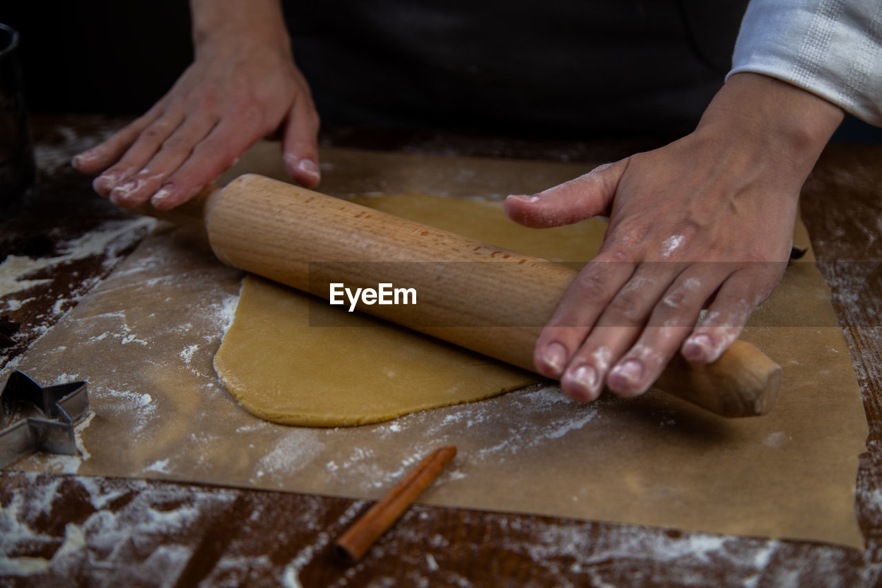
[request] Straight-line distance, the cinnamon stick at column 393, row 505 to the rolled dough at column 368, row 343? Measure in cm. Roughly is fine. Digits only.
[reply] 15
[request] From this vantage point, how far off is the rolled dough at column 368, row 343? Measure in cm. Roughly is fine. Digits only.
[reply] 65
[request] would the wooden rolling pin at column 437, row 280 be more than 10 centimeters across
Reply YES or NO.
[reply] NO
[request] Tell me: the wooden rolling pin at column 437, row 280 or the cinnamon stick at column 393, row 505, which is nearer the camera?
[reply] cinnamon stick
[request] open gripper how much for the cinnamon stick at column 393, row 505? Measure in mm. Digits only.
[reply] 13
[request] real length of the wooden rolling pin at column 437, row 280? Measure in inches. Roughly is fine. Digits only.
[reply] 16
